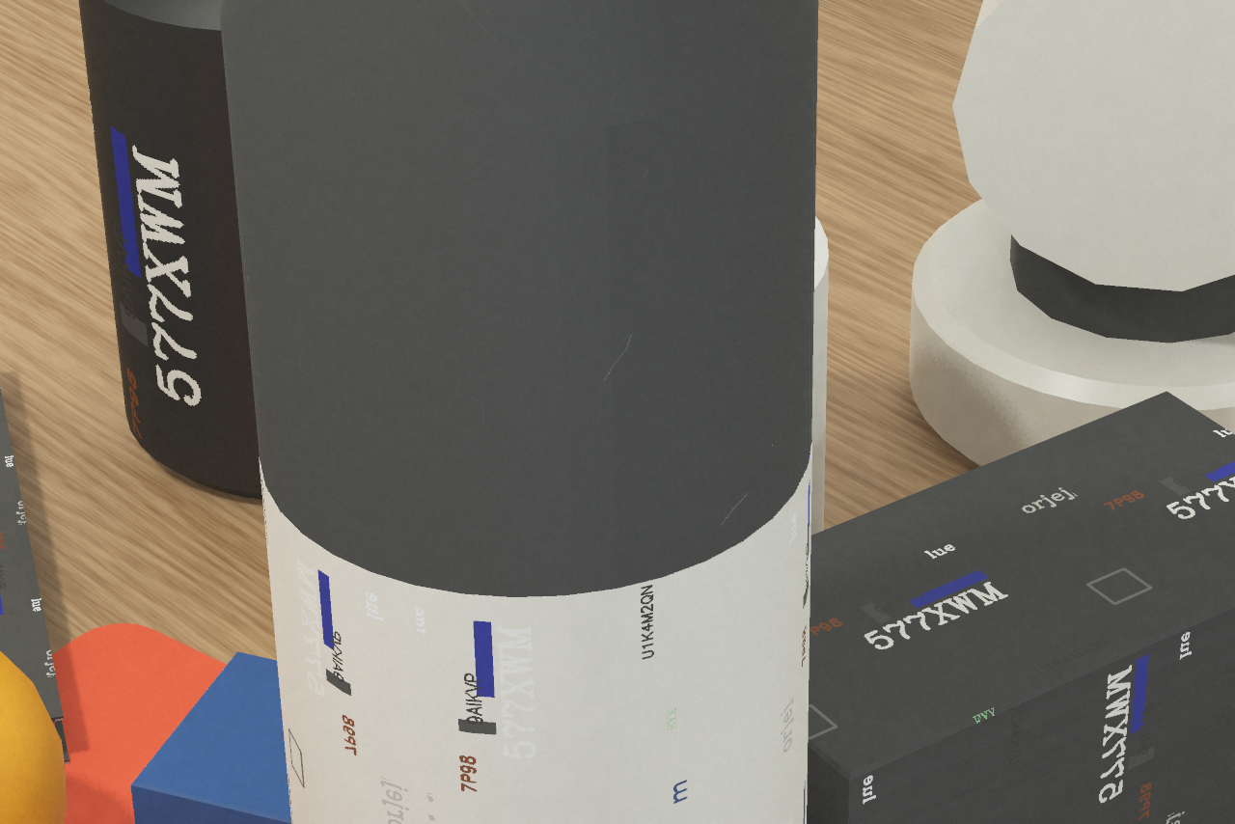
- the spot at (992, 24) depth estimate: 29.2 in
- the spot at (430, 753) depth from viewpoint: 20.4 in
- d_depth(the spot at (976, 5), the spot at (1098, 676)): 16.0 in
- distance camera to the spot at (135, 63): 29.4 in
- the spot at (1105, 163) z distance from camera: 29.7 in
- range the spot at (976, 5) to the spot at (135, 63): 14.2 in
